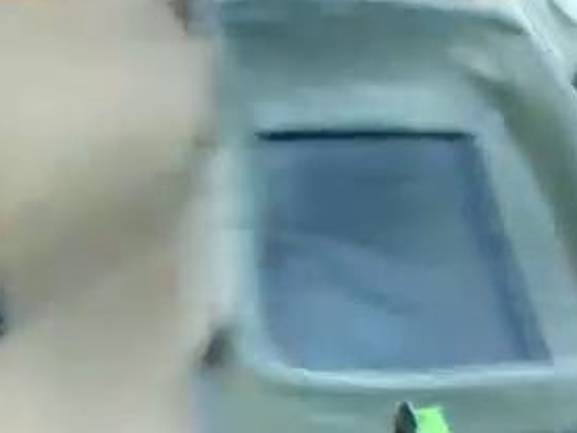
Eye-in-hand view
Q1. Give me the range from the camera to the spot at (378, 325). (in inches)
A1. 16.5 inches

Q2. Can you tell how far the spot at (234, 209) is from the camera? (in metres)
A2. 0.325 metres

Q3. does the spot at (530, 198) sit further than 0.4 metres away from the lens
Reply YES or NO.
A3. YES

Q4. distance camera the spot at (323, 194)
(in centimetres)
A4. 48.1 centimetres

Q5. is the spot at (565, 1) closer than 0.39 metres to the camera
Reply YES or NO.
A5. NO

